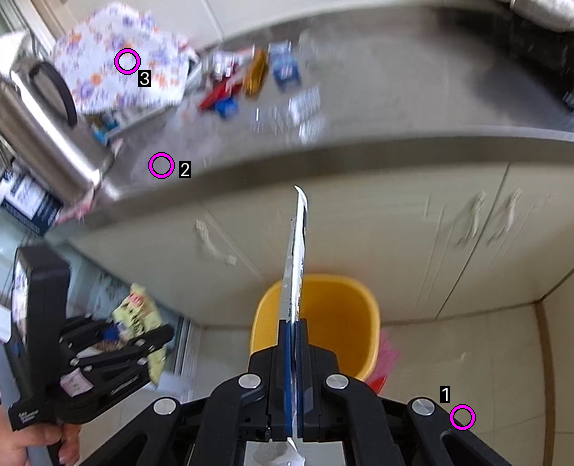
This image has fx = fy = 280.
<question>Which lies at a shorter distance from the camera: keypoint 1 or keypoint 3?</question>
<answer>keypoint 3</answer>
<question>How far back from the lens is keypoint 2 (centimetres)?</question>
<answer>35.1</answer>
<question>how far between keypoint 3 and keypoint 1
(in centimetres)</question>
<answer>133.9</answer>
